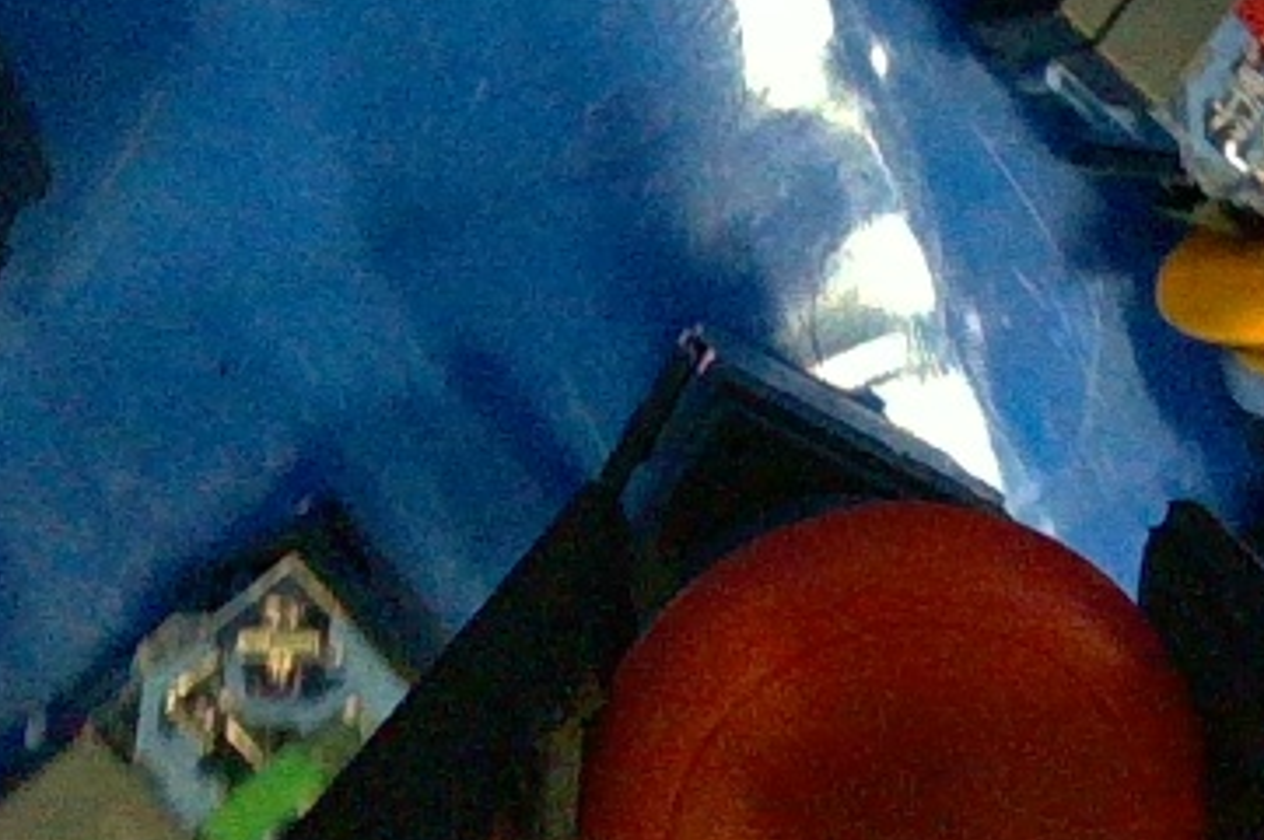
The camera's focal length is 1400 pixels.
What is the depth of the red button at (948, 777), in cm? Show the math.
Actual size ≈ 3.5 cm
Opposite edges: (586, 777), (1202, 777)
Size in the image = 1202 − 586 = 616 px
Depth = focal length × actual size ÷ size in the image = 1400 × 3.5 ÷ 616 = 8.0 cm
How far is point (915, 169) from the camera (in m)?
0.16
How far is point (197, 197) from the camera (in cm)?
14.5
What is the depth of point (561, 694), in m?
0.08
